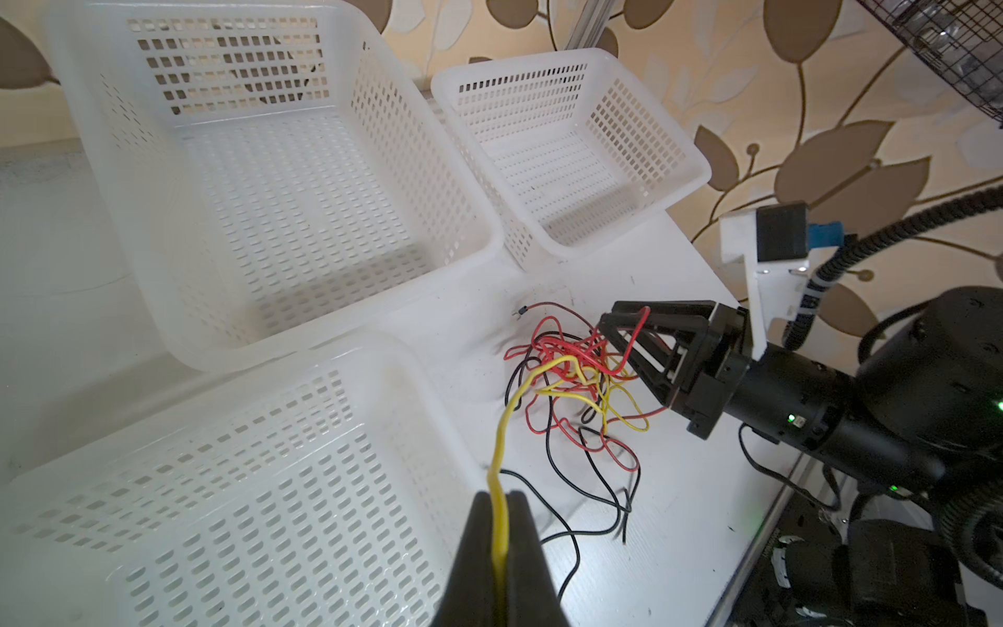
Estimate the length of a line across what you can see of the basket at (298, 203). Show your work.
True span: about 27.4 cm
Opposite edges: (109, 207), (407, 77)
Span in pixels = sqrt((407 - 109)^2 + (207 - 77)^2) = 325 px
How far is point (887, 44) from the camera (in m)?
0.407
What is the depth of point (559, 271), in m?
0.478
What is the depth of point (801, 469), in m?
0.473
